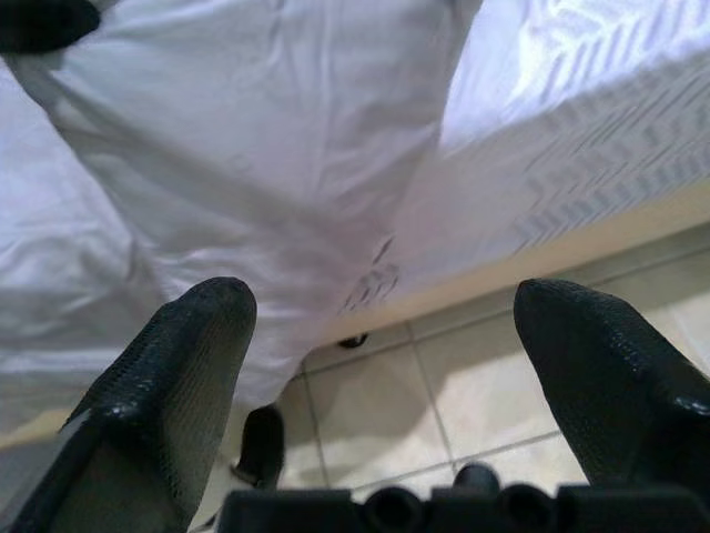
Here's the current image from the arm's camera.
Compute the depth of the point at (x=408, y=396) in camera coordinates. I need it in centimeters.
68.6
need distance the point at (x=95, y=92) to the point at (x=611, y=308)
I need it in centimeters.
31.8
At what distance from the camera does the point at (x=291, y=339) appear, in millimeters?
341
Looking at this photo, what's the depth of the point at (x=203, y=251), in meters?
0.288
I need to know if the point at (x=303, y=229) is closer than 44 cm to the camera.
Yep.
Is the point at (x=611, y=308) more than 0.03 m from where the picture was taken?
Yep.
